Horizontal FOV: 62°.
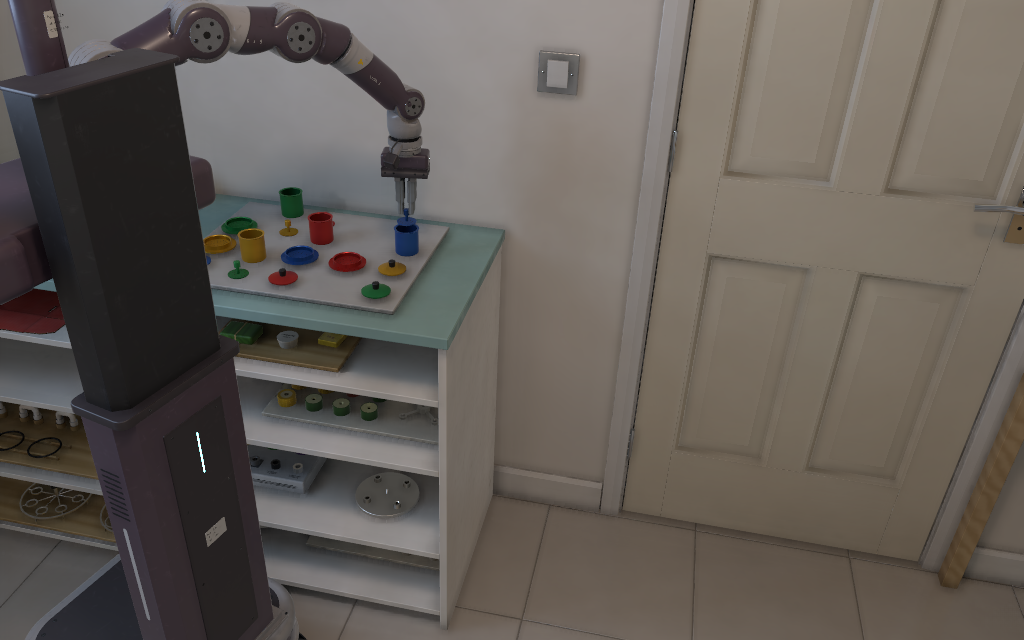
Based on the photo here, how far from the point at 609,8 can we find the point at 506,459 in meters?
1.219

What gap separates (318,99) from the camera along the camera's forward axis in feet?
6.303

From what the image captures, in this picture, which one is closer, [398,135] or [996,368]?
[398,135]

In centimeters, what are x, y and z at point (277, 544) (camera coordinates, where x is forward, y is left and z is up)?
(212.4, 58.9, -56.4)

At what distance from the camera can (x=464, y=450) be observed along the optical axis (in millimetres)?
1891

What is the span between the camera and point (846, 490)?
216.2 cm

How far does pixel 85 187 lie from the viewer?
1.046 metres

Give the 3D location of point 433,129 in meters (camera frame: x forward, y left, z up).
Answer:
(1.900, 0.176, 0.428)

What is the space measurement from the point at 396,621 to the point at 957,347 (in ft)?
4.725

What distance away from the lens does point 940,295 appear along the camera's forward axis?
73.25 inches

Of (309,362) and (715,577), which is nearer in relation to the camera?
(309,362)

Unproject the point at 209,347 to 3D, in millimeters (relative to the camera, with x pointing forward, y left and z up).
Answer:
(1328, 475, -43)

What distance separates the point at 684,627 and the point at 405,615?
67.0 cm

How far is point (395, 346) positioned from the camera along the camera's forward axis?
5.962ft

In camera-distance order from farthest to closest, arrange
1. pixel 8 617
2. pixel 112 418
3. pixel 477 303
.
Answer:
1. pixel 8 617
2. pixel 477 303
3. pixel 112 418

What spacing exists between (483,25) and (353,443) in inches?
36.38

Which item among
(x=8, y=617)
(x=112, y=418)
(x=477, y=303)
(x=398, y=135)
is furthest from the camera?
(x=8, y=617)

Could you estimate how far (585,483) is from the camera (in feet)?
7.586

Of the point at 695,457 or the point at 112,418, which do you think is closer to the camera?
the point at 112,418

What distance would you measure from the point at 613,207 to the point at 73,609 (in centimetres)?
140.7

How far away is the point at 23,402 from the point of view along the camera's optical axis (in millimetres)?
1903

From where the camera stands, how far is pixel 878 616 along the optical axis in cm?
207.9
